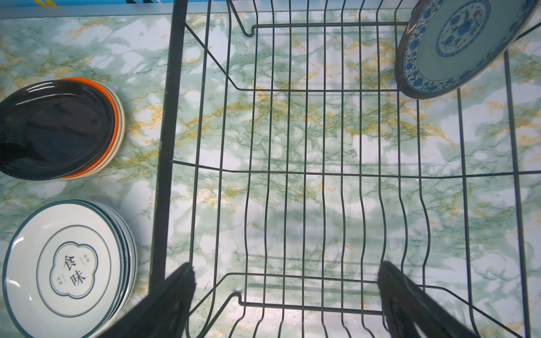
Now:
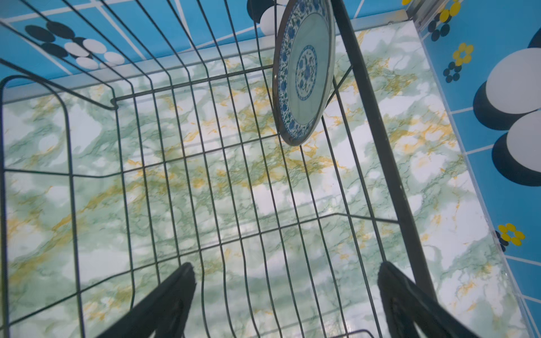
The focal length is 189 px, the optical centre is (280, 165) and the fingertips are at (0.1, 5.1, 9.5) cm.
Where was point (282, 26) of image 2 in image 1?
out of view
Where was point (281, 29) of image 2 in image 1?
out of view
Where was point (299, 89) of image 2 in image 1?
[442, 46]
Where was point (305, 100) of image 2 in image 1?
[450, 57]
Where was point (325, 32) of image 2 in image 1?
out of view
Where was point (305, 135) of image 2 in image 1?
[441, 91]
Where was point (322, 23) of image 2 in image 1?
out of view
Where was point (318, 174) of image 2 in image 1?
[421, 140]
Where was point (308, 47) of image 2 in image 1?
[477, 1]
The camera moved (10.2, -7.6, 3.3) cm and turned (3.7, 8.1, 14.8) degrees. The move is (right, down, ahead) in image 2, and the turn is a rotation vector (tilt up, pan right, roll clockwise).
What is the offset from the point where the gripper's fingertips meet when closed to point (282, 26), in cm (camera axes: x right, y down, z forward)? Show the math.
Same point in image 1: out of view, so can't triangulate
Depth by eye ≈ 24.0 cm
Right of the camera ≈ 0.1 cm
Down from the camera ≈ -16.5 cm
From the fingertips = (right, down, depth) − fingertips = (0.1, -16.5, 24.0) − (0.1, 5.1, 9.5) = (0.0, -21.6, 14.5) cm
If I closed now, would that point be between the fingertips? no
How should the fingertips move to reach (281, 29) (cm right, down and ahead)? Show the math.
Same point in image 1: out of view, so can't triangulate
Depth by eye ≈ 24.1 cm
Right of the camera ≈ 0.0 cm
Down from the camera ≈ -16.3 cm
From the fingertips = (right, down, depth) − fingertips = (0.0, -16.3, 24.1) − (0.1, 5.1, 9.5) = (-0.1, -21.4, 14.6) cm
If I closed now, would that point be between the fingertips? no
